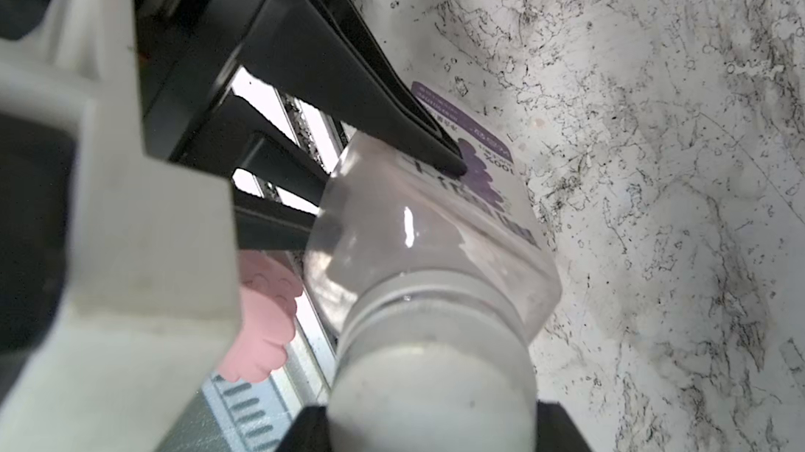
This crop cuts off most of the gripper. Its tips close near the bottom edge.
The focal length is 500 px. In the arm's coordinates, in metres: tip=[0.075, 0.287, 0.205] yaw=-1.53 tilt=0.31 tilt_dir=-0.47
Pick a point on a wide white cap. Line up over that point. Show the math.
Wide white cap: pixel (432, 416)
Going straight down, the gripper lands at: (443, 439)
Error right in the image ≈ -0.003 m
Error up in the image ≈ 0.011 m
Image right, in the arm's axes = (cos(yaw), sin(yaw)) = (cos(-1.53), sin(-1.53)) = (0.041, -0.999)
Image up, in the arm's axes = (-sin(yaw), cos(yaw)) = (0.999, 0.041)
Move = error right × image right + error up × image up = -0.003 × (0.041, -0.999) + 0.011 × (0.999, 0.041) = (0.011, 0.003) m
New position = tip + move = (0.075, 0.287) + (0.011, 0.003) = (0.086, 0.290) m
Distance to move = √(0.011² + 0.003²) = 0.011 m
Lined up before the move (within 0.02 m)? 0.011 < 0.02, so yes
